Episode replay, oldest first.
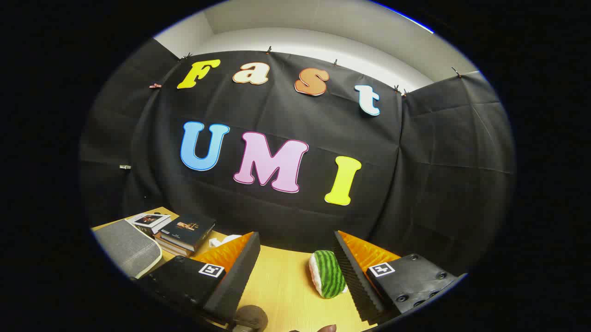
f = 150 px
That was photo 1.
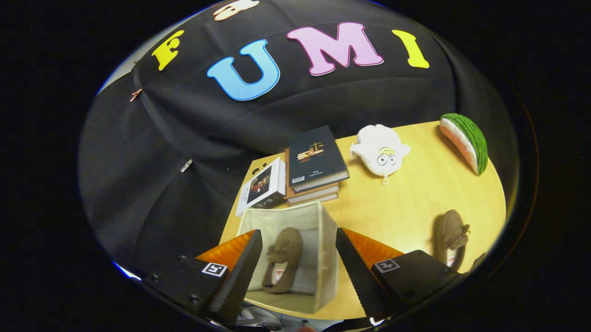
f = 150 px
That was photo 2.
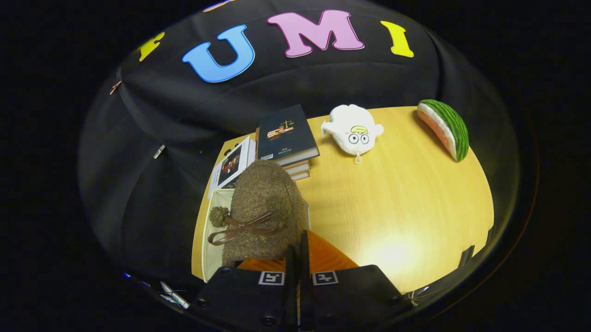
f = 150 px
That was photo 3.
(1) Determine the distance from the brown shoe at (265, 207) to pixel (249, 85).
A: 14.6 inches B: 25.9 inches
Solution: B
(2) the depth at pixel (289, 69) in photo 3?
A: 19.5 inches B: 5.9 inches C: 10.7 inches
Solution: A
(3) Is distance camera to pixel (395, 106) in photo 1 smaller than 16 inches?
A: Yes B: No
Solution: B
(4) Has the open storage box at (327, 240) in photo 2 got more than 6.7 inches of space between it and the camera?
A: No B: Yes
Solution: B
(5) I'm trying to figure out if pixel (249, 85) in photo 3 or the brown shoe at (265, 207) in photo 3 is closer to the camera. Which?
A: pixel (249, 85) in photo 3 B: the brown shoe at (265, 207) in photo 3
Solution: B
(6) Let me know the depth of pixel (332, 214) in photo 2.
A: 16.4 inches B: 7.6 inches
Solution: A
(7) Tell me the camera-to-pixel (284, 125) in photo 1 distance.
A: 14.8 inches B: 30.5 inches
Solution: B
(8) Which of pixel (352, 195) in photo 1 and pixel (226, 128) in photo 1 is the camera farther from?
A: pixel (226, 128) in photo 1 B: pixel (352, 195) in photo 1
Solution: B
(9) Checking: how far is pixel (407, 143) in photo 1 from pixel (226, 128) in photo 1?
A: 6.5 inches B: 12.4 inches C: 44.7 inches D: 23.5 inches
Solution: C
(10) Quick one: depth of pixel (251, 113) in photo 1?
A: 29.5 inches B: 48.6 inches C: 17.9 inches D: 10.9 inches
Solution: A
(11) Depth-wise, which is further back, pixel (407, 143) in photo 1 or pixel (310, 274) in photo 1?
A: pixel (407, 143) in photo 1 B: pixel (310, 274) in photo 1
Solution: A
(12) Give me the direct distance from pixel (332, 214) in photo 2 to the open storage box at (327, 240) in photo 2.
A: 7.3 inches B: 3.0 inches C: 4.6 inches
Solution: A
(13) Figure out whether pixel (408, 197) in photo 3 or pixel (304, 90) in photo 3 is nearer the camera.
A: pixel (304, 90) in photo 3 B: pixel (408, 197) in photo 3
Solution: B
